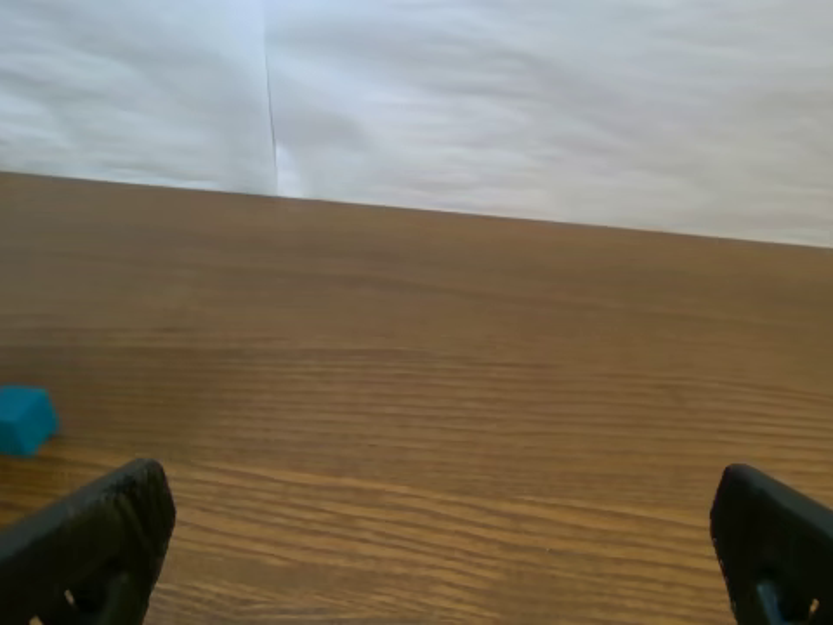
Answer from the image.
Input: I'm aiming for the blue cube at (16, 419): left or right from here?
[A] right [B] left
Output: B
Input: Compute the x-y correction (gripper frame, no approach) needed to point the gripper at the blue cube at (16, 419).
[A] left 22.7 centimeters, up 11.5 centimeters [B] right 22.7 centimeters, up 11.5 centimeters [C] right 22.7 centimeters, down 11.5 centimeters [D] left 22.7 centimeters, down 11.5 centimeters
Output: D
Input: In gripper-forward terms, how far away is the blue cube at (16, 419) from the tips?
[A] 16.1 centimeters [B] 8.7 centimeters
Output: A
